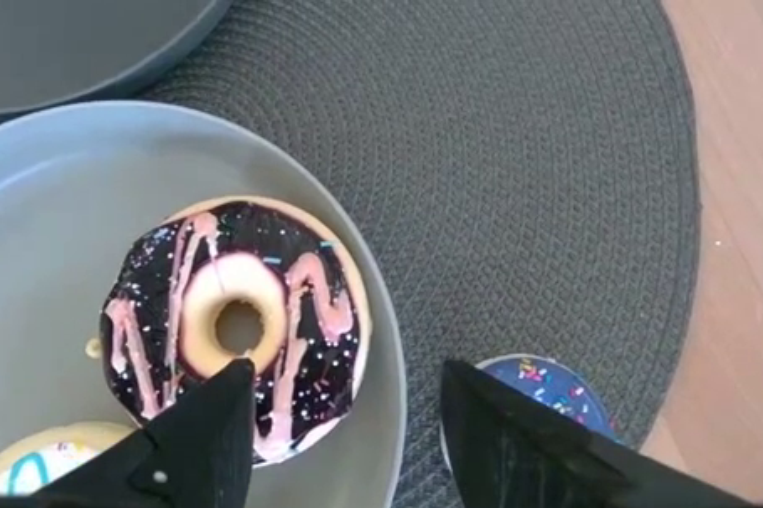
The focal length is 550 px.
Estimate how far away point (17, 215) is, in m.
0.20
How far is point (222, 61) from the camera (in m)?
0.21
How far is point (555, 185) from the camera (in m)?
0.19
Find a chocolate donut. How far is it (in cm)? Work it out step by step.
Location: (240, 250)
Edge pixels: (119, 278), (363, 367)
Size in pixels = √((363 - 119)² + (367 - 278)²) = 260 px
Actual size ≈ 7.6 cm
Distance = focal length × actual size / size in pixels = 550 × 7.6 / 260 = 16.1 cm
